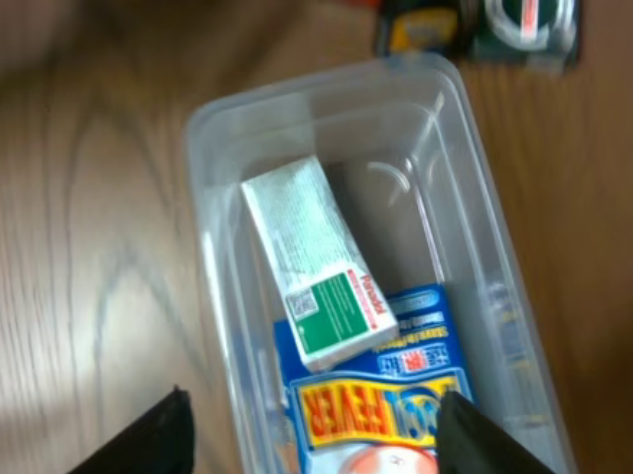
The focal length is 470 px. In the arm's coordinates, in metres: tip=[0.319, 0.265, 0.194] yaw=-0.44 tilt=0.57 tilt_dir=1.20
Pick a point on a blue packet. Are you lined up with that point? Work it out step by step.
Blue packet: pixel (384, 419)
Spot straight below the gripper: (327, 365)
Gap right in the picture: about 0.031 m
Gap up in the picture: about -0.031 m
Picture right, in the arm's axes = (cos(yaw), sin(yaw)) = (cos(-0.44), sin(-0.44)) = (0.905, -0.426)
Picture up, in the arm's axes = (-sin(yaw), cos(yaw)) = (0.426, 0.905)
Move = gap right * picture right + gap up * picture up = 0.031 * (0.905, -0.426) + (-0.031) * (0.426, 0.905) = (0.015, -0.041) m
Goal = tip + move = (0.319, 0.265) + (0.015, -0.041) = (0.334, 0.224) m
Length of the move = sqrt(0.015^2 + (-0.041)^2) = 0.044 m
Lined up (within 0.02 m)? 0.044 >= 0.02, so no
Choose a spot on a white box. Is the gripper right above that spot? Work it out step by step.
White box: pixel (307, 245)
Spot straight below the gripper: (327, 365)
Gap right in the picture: about -0.011 m
Gap up in the picture: about 0.063 m
Picture right, in the arm's axes = (cos(yaw), sin(yaw)) = (cos(-0.44), sin(-0.44)) = (0.905, -0.426)
Picture up, in the arm's axes = (-sin(yaw), cos(yaw)) = (0.426, 0.905)
Move = gap right * picture right + gap up * picture up = -0.011 * (0.905, -0.426) + 0.063 * (0.426, 0.905) = (0.017, 0.062) m
Goal = tip + move = (0.319, 0.265) + (0.017, 0.062) = (0.336, 0.327) m
Length of the move = sqrt(0.017^2 + 0.062^2) = 0.064 m
Lined up (within 0.02 m)? 0.064 >= 0.02, so no
